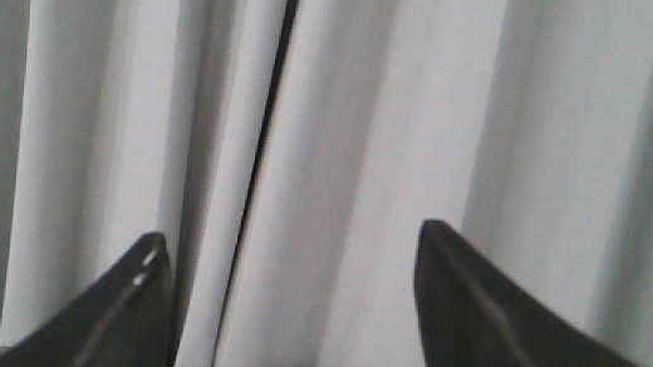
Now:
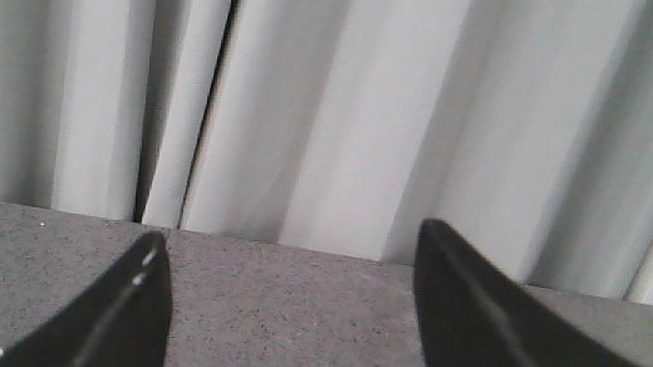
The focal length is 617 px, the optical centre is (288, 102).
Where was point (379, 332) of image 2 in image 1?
out of view
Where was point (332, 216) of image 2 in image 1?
[367, 352]
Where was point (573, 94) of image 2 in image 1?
[594, 212]
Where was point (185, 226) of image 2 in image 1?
out of view
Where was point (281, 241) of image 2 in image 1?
out of view
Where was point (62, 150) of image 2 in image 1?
hidden
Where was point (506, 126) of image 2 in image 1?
[533, 247]
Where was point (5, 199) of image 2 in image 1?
hidden
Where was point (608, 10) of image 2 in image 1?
[613, 129]
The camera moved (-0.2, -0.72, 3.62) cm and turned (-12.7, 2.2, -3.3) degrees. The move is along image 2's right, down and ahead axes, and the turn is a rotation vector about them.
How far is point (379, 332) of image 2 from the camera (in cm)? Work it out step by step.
Same point in image 1: out of view, so can't triangulate
Depth by eye ≈ 60.7 cm
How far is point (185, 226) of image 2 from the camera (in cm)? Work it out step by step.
Same point in image 1: out of view, so can't triangulate
Depth by eye ≈ 69.8 cm
